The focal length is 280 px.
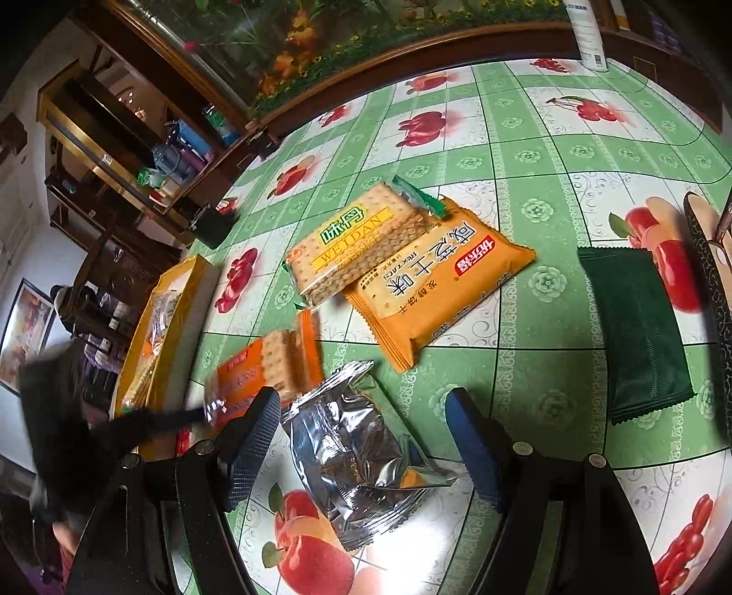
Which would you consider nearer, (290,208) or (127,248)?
(290,208)

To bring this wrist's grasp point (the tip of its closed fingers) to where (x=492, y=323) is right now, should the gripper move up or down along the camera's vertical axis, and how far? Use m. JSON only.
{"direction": "up", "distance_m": 0.032}

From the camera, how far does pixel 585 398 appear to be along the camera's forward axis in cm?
9.6

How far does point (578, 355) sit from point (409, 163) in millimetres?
224

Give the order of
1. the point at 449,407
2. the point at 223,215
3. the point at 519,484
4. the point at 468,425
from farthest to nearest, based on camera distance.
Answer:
the point at 223,215 > the point at 449,407 > the point at 468,425 > the point at 519,484

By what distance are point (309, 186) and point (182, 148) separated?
162.8 centimetres

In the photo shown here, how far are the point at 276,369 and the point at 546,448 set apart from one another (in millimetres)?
162

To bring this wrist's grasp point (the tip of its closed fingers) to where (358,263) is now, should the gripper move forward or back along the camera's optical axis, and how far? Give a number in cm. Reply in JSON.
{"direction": "forward", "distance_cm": 3.6}

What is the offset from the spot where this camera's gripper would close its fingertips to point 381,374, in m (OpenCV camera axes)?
(0.010, -0.003, 0.030)

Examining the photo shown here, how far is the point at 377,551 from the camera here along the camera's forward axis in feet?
0.36

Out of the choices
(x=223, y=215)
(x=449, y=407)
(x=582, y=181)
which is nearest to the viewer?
(x=449, y=407)

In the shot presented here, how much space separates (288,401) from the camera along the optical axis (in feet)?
0.54

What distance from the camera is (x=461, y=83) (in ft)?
0.95

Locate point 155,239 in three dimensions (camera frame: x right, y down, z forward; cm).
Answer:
(-289.8, -107.5, 307.2)

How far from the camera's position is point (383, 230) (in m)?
0.16

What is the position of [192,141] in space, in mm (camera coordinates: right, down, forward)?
(-1006, -1039, 1210)

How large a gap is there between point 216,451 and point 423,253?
0.14 metres

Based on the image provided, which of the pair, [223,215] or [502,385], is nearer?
[502,385]

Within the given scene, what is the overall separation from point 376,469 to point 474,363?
7.1cm

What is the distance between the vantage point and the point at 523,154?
0.18 m

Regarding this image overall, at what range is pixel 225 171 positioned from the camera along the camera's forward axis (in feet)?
4.14

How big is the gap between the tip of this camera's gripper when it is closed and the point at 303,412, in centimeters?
4.2

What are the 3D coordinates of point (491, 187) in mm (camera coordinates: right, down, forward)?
(98, -97, 180)

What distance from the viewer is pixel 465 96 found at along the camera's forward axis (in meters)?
0.27

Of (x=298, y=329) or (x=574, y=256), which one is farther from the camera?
(x=298, y=329)

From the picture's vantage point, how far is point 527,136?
0.602ft

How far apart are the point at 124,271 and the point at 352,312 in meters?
1.08
